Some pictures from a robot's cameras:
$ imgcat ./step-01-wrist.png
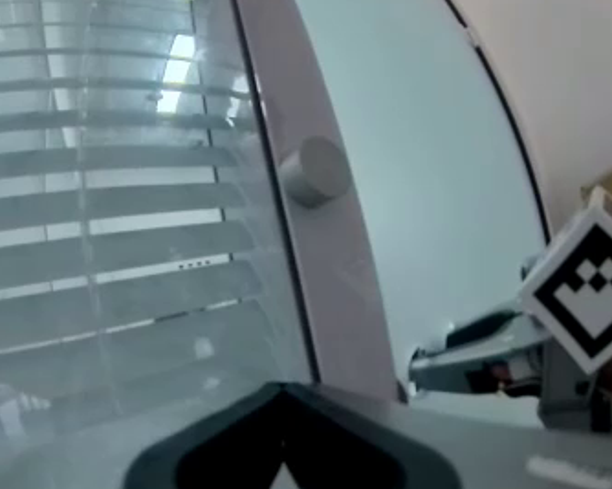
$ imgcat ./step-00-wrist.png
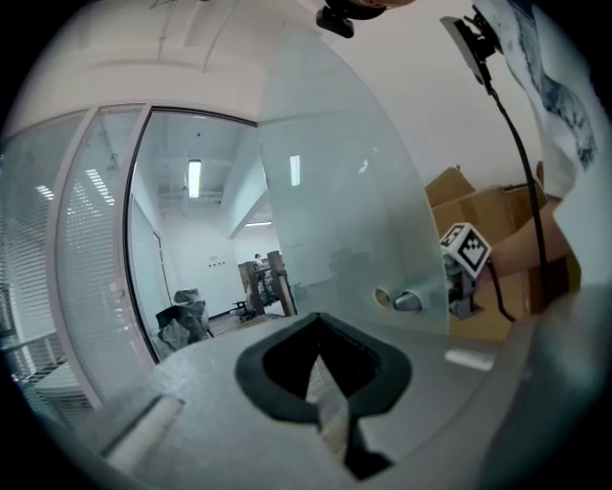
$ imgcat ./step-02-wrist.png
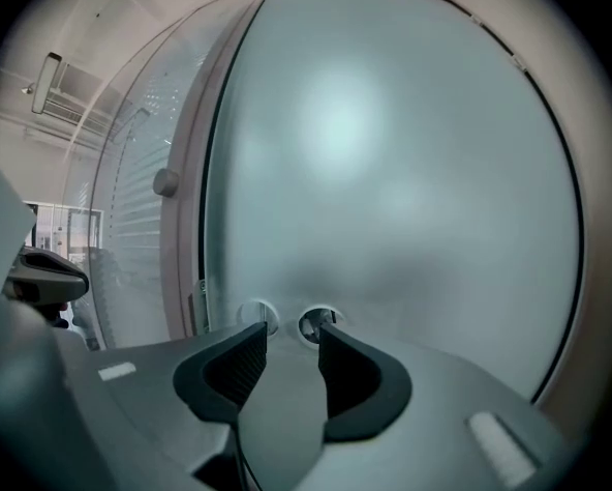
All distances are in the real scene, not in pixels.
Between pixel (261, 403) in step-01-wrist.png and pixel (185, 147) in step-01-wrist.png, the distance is 4.5 in.
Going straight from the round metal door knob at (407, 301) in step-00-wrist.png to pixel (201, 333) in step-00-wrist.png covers 74.2 in.
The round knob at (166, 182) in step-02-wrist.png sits 5.1 in from the camera.
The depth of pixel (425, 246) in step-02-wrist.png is 5.1 in.
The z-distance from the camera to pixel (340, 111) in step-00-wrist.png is 9.0 in.
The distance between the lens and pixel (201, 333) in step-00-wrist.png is 46.2 in.
